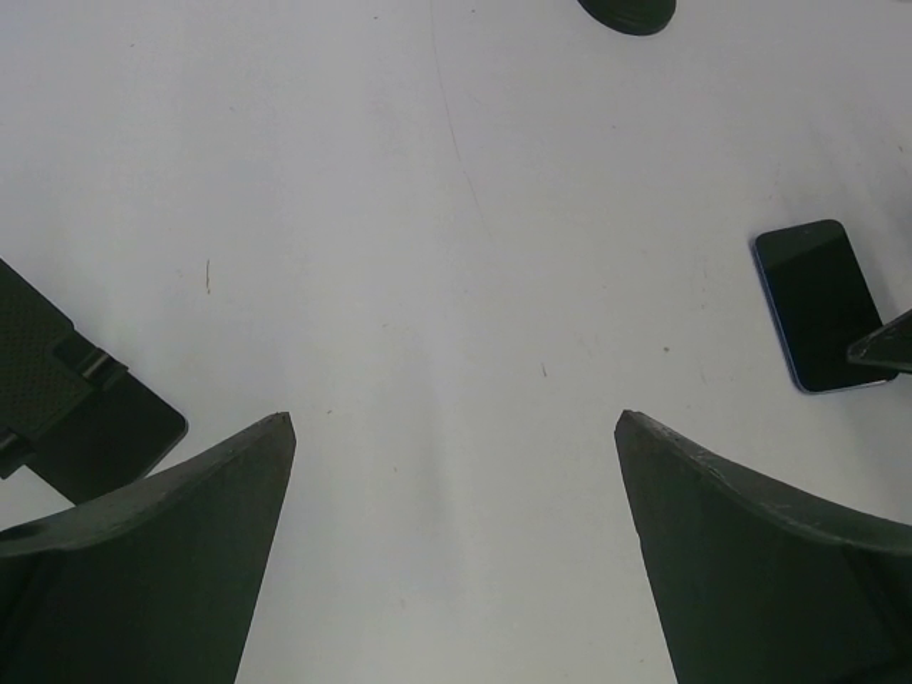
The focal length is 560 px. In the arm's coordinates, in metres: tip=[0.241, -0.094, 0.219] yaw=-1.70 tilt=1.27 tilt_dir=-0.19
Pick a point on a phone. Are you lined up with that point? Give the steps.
Phone: at (821, 302)
Where the gripper would land if it went straight down: (386, 501)
Error right in the picture ≈ 0.359 m
Error up in the picture ≈ 0.168 m
Picture right, in the arm's axes = (cos(yaw), sin(yaw)) = (cos(-1.70), sin(-1.70)) = (-0.129, -0.992)
Picture up, in the arm's axes = (-sin(yaw), cos(yaw)) = (0.992, -0.129)
Move = error right × picture right + error up × picture up = 0.359 × (-0.129, -0.992) + 0.168 × (0.992, -0.129) = (0.120, -0.378) m
New position = tip + move = (0.241, -0.094) + (0.120, -0.378) = (0.361, -0.472) m
Distance to move = √(0.120² + (-0.378)²) = 0.397 m
Lined up (within 0.02 m)? 0.397 ≥ 0.02, so no
